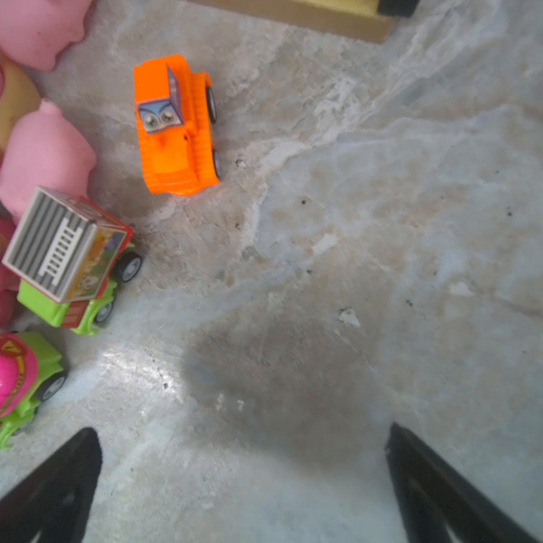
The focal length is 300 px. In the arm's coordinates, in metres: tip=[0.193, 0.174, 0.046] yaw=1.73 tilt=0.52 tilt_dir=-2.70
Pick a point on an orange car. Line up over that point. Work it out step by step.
Orange car: pixel (175, 104)
Going straight down, the gripper lands at: (255, 400)
Gap right in the picture ≈ -0.023 m
Gap up in the picture ≈ 0.103 m
Picture right, in the arm's axes = (cos(yaw), sin(yaw)) = (cos(1.73), sin(1.73)) = (-0.159, 0.987)
Picture up, in the arm's axes = (-sin(yaw), cos(yaw)) = (-0.987, -0.159)
Move = gap right × picture right + gap up × picture up = -0.023 × (-0.159, 0.987) + 0.103 × (-0.987, -0.159) = (-0.098, -0.039) m
Goal = tip + move = (0.193, 0.174) + (-0.098, -0.039) = (0.095, 0.135) m
Length of the move = √((-0.098)² + (-0.039)²) = 0.105 m
Lined up before the move (within 0.02 m)? 0.105 ≥ 0.02, so no
